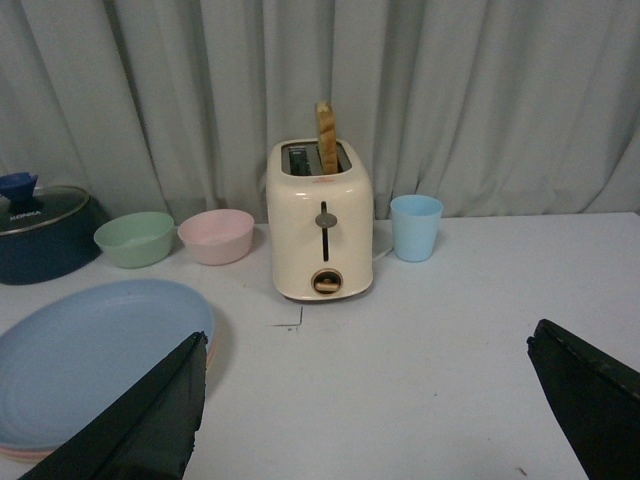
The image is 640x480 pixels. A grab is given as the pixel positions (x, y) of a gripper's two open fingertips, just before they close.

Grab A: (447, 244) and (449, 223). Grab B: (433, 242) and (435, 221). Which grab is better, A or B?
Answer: B

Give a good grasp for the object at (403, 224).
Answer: [[384, 229], [446, 230]]

